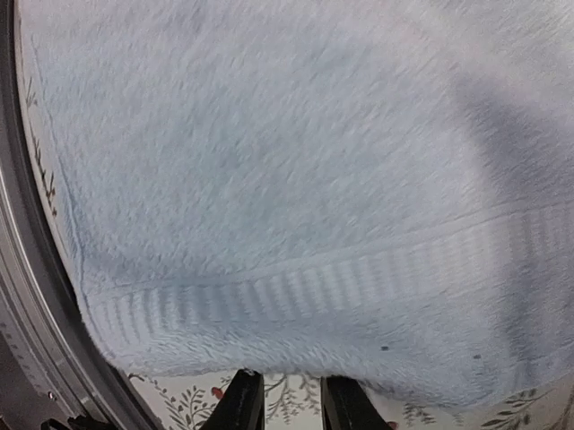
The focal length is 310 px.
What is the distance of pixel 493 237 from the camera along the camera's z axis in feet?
0.282

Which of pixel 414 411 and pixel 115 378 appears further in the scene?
pixel 115 378

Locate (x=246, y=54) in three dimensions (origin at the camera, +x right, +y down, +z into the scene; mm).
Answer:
(-14, -51, 89)

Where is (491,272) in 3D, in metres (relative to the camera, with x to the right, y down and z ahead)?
(0.070, 0.021, 0.088)

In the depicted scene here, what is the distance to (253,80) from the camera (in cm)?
9.1

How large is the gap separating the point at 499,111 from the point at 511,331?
8.0 cm

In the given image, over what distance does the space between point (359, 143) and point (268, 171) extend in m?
0.030

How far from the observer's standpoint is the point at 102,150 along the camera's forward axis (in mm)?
109

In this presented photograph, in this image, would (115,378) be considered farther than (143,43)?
Yes

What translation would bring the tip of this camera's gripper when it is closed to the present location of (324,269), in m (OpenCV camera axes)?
(0.011, -0.034, 0.007)

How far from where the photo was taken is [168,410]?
142mm

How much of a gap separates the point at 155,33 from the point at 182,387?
160mm

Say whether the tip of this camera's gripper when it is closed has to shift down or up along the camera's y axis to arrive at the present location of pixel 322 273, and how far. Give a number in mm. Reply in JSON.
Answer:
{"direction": "up", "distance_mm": 32}

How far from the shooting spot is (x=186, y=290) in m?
0.112

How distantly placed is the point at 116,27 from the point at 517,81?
0.150m

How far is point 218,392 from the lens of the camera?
0.127m

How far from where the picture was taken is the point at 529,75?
2.79 inches

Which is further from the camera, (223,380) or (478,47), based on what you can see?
(223,380)

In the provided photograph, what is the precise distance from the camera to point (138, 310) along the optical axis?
0.114 meters

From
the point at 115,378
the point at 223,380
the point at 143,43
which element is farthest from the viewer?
the point at 115,378

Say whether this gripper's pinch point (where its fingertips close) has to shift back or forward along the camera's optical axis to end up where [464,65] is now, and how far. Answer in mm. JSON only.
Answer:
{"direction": "back", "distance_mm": 17}

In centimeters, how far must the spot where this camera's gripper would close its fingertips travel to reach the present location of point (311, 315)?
2.0

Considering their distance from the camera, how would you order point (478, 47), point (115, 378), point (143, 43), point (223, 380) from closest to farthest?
point (478, 47)
point (143, 43)
point (223, 380)
point (115, 378)

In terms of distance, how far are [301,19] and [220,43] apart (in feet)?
0.093

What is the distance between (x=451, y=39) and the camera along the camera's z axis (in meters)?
0.075

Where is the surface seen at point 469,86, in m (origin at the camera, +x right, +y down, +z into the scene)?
(0.056, -0.039, 0.077)

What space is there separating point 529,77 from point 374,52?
0.176 ft
